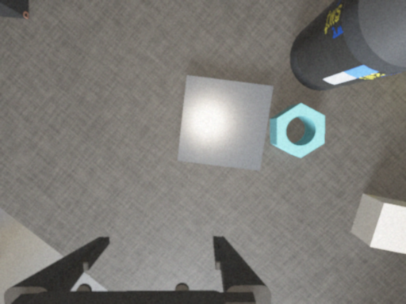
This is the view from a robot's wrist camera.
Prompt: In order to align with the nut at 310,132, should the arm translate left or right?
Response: right

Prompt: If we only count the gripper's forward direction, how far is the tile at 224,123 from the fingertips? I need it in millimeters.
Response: 72

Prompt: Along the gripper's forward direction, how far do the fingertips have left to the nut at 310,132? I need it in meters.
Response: 0.067

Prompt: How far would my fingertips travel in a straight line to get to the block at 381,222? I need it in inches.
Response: 7.2

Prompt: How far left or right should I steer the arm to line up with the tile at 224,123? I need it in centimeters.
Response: 4.4 right

